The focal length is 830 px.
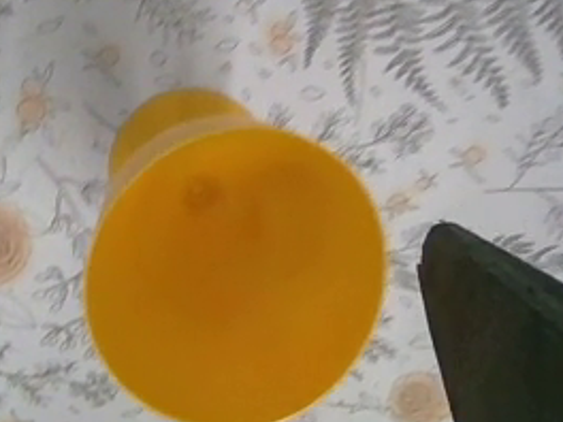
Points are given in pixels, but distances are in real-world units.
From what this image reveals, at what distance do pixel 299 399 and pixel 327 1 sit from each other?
203 millimetres

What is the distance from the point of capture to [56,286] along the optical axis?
38.2 cm

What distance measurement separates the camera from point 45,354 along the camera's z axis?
389mm

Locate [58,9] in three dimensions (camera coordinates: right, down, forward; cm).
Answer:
(-9.9, -8.9, 35.4)

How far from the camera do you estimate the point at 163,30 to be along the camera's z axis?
1.196 ft

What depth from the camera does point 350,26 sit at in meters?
0.379

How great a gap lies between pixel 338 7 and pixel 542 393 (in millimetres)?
292

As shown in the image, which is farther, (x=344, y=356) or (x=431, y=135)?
(x=431, y=135)

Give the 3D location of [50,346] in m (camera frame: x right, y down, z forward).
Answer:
(-0.109, 0.064, 0.388)

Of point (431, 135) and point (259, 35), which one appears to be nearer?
point (259, 35)

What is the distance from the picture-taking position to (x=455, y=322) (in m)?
0.139

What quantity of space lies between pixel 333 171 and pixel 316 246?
0.030 metres

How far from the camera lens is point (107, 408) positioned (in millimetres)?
400

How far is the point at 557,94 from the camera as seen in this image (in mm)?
404

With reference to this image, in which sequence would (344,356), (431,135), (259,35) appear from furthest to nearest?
(431,135)
(259,35)
(344,356)

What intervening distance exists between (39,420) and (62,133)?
14.0 cm

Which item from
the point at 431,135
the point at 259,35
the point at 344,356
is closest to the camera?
the point at 344,356

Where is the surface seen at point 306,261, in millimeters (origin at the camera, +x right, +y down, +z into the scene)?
(7, 15, 252)

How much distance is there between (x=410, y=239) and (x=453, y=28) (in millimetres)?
101

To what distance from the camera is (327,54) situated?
0.380 metres

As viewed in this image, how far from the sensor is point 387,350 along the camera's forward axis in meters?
0.418

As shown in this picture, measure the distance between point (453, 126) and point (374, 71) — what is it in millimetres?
46
